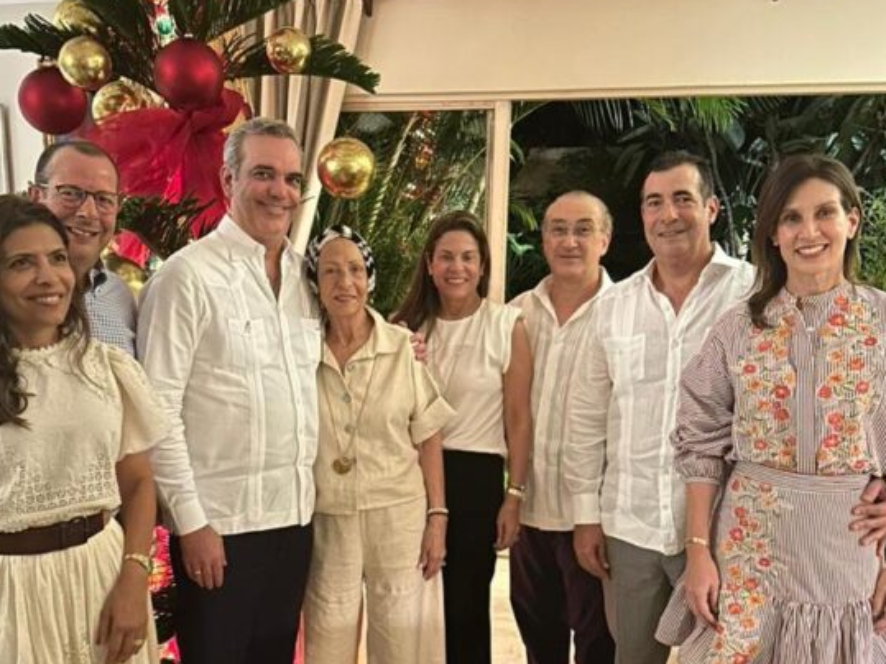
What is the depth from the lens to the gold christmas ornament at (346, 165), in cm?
240.0
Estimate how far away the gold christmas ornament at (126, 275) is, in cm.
218.6
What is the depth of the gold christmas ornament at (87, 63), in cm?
216.0
